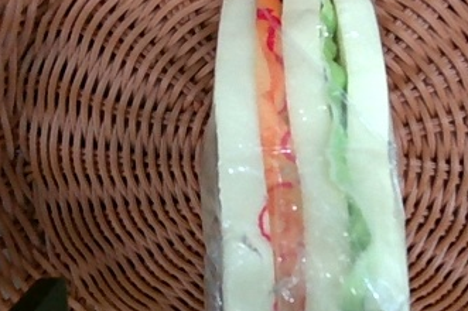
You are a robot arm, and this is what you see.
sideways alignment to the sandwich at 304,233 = right: 0.8 inches
